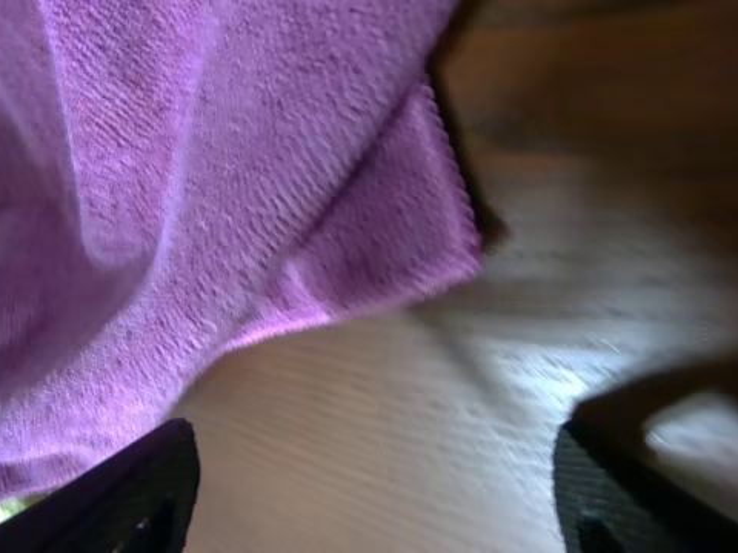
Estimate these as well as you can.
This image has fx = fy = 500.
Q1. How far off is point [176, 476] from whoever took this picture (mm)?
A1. 88 millimetres.

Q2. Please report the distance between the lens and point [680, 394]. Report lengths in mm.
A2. 80 millimetres.

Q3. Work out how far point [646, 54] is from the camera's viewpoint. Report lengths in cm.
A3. 6.9 centimetres.

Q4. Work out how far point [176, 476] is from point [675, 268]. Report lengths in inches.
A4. 3.5 inches.

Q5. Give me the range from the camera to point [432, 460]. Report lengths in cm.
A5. 12.0 centimetres.

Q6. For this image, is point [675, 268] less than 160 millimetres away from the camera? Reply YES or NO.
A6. YES.

